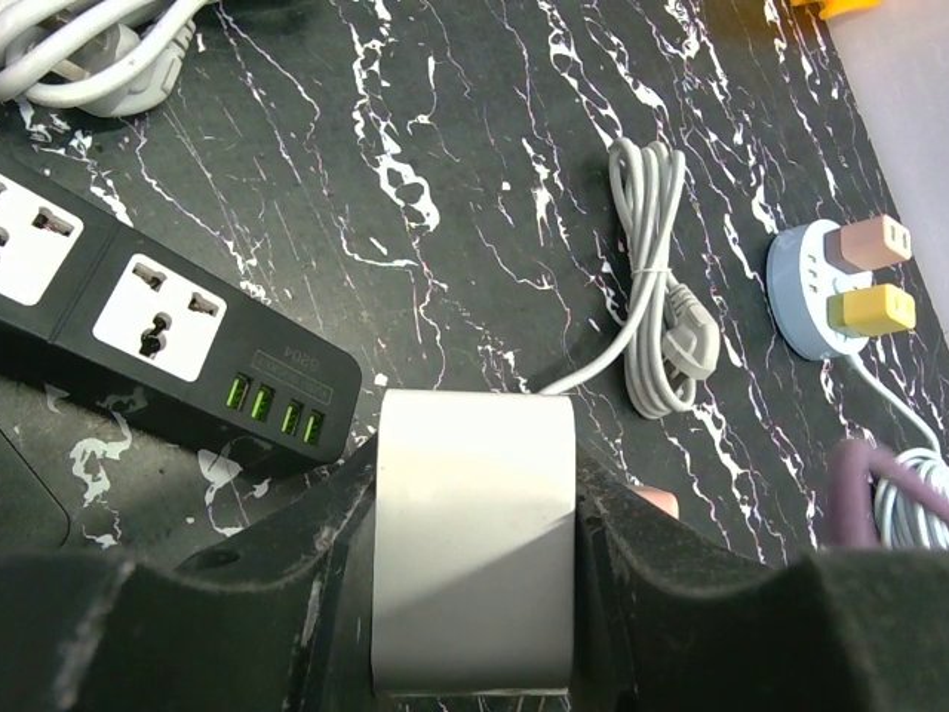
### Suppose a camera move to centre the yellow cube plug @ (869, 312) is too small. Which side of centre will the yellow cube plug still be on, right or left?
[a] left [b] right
[b] right

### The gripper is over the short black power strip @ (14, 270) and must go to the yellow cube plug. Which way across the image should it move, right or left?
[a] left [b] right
[b] right

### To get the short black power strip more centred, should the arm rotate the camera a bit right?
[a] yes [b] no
[b] no

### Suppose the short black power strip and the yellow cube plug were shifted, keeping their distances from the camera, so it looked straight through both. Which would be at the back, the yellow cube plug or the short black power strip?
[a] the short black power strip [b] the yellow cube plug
[b] the yellow cube plug

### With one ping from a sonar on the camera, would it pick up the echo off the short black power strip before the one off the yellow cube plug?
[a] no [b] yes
[b] yes

